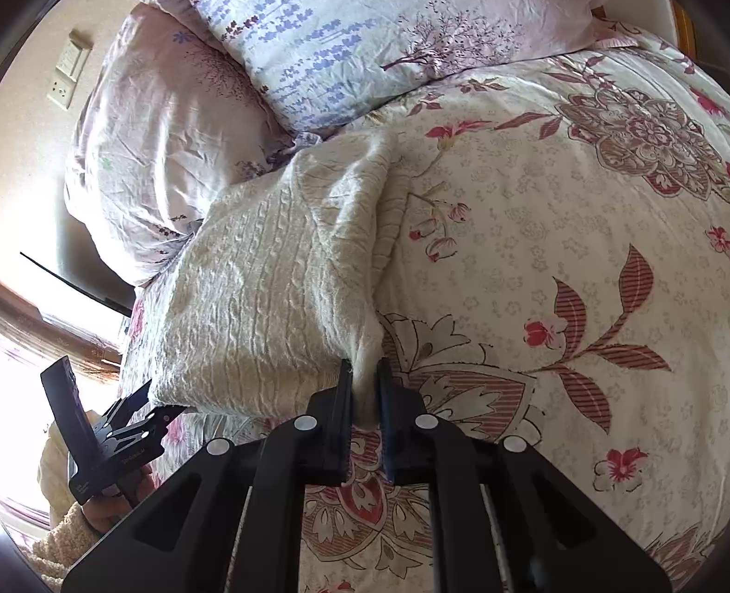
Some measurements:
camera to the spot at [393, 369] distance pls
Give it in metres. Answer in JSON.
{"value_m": 0.142}
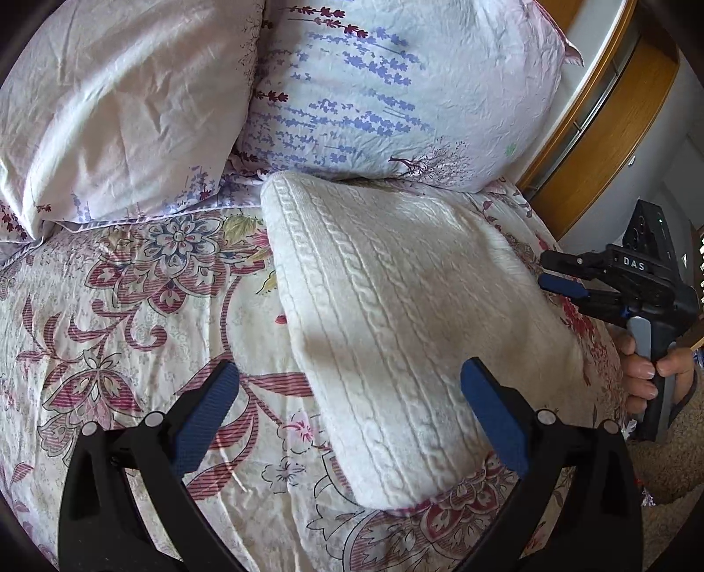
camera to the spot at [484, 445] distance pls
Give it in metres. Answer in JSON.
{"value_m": 0.107}
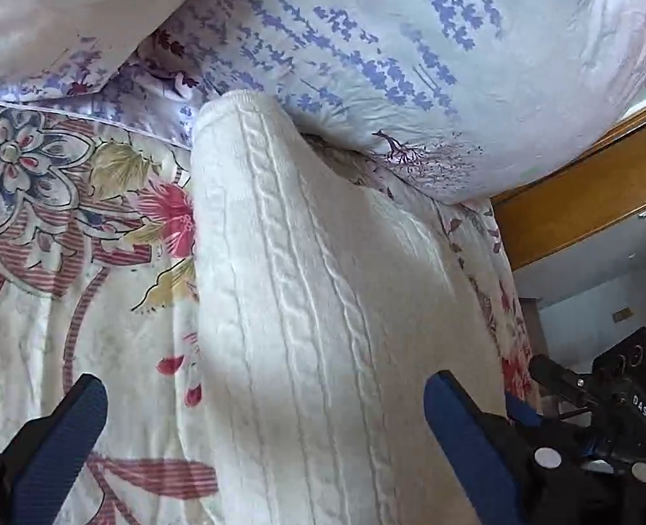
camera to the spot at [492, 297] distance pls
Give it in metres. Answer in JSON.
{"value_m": 0.452}
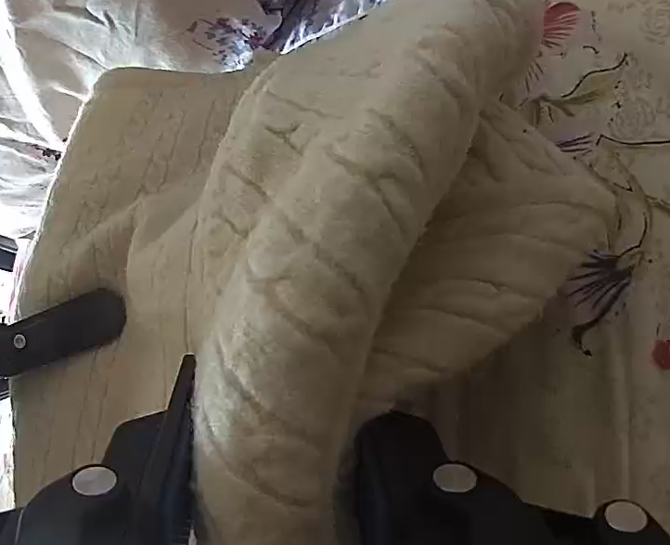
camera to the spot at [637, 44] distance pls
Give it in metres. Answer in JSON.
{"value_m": 0.135}
